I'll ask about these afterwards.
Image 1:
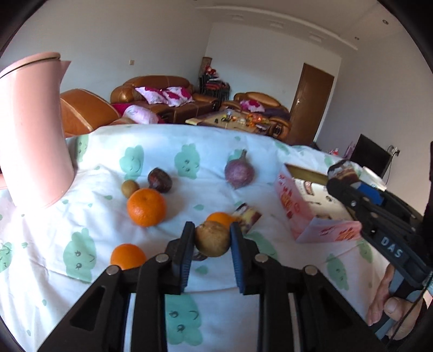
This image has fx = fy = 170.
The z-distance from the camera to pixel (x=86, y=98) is 75.0 cm.
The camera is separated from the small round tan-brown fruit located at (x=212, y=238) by 10.9 cm.
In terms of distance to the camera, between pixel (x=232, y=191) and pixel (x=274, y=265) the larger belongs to pixel (x=232, y=191).
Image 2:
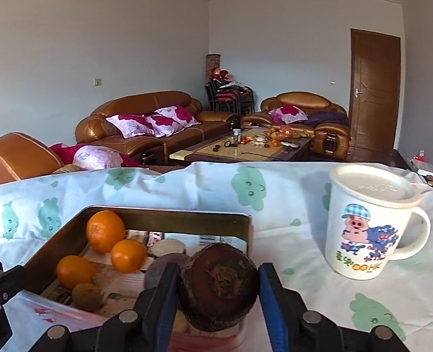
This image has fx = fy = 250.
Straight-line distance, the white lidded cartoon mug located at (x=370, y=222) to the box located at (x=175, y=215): 19.5 cm.
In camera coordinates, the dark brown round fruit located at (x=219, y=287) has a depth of 10.1 cm.
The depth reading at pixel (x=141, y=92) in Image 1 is 193.2 cm.
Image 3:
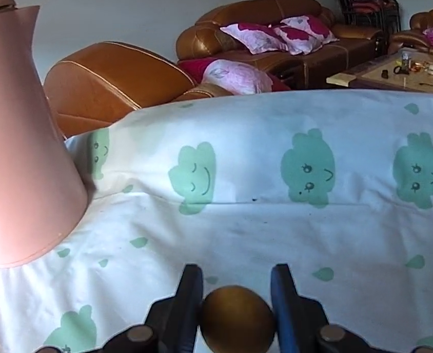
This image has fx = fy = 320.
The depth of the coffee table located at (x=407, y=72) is 151.7 cm.
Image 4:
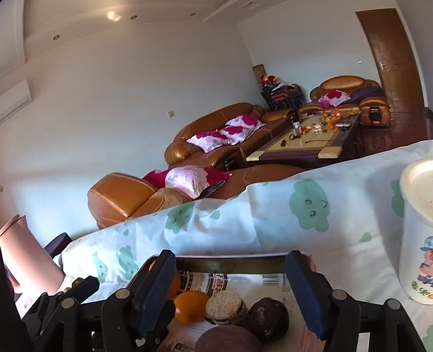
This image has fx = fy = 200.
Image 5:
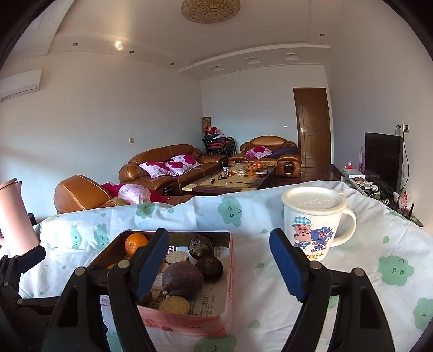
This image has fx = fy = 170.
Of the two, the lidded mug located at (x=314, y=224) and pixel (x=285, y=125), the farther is pixel (x=285, y=125).
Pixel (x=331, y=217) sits 16.7 cm from the camera.
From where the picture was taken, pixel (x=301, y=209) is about 18.1 cm away.
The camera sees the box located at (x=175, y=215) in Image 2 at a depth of 26.2 cm.
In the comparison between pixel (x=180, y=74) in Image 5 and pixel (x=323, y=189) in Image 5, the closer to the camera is pixel (x=323, y=189) in Image 5.
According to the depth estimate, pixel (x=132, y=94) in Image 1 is 187.4 cm from the camera.
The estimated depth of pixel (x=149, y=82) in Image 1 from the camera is 218.4 cm.
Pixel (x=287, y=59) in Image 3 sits 204.2 cm from the camera.
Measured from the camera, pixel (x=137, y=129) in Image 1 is 26.7 cm away.
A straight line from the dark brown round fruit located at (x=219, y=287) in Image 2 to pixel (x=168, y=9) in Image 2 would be 427.5 cm long.
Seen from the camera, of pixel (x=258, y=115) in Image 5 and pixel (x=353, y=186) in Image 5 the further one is pixel (x=258, y=115) in Image 5.
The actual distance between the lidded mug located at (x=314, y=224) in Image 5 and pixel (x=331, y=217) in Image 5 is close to 2.5 cm.
